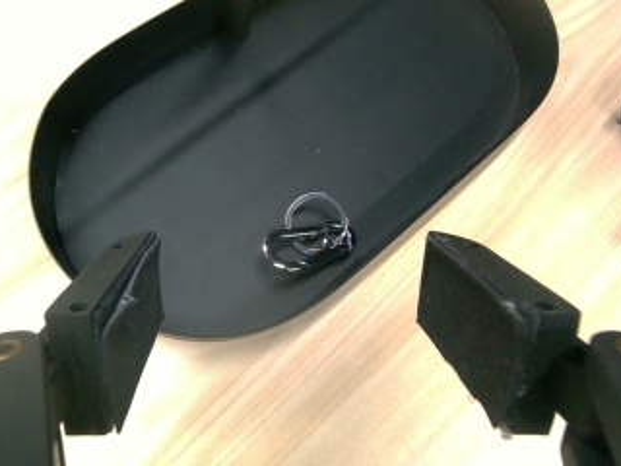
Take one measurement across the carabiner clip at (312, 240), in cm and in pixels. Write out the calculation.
Physical size ≈ 3.3 cm
Edges: (285, 220), (339, 259)
Size in the image = sqrt((339 - 285)^2 + (259 - 220)^2) = 67 px
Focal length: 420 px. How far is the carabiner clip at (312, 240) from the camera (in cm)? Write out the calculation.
Distance from the camera = focal length * physical size / size in the image = 420 * 3.3 / 67 = 20.7 cm
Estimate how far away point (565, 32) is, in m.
0.27
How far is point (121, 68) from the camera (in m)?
0.22
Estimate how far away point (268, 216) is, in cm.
21.2
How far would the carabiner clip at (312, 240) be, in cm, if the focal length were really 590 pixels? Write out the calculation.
Distance from the camera = focal length * physical size / size in the image = 590 * 3.3 / 67 = 29.1 cm
